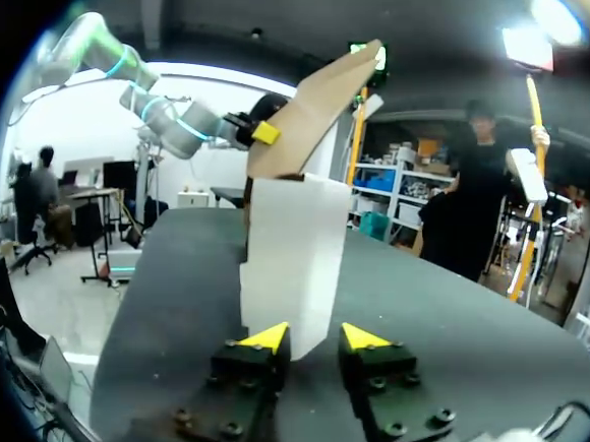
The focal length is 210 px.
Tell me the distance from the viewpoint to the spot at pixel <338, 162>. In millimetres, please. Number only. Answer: 3734
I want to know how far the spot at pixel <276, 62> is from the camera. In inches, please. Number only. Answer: 110.5
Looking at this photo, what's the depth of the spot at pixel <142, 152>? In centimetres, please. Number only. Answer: 142.6
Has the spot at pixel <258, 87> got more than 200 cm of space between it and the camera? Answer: Yep
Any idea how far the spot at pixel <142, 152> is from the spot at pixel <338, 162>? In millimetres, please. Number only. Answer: 3144
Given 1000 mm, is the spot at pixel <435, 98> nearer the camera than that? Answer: Nope
